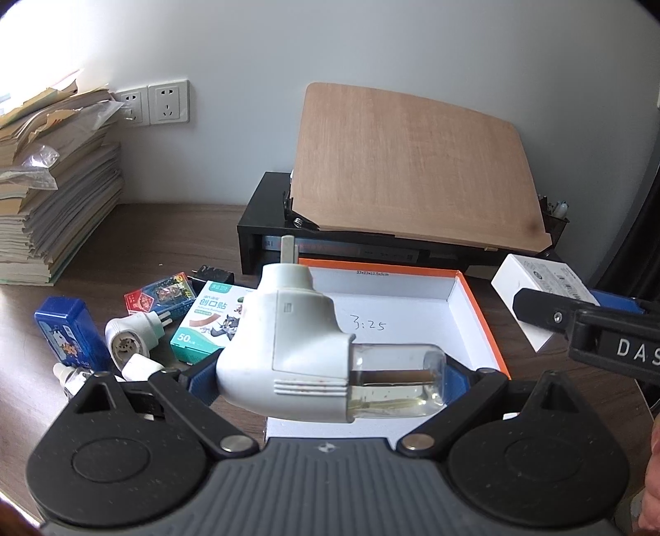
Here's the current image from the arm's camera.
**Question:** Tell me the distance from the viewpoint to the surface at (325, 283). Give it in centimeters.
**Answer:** 38.0 cm.

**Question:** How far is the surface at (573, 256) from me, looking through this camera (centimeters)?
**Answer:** 63.9 cm.

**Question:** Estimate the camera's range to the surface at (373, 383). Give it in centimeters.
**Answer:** 10.5 cm.

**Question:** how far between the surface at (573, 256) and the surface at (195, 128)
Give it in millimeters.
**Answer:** 947 mm.

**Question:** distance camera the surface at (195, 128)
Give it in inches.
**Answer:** 18.8 in.

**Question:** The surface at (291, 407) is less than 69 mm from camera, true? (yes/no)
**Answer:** No.

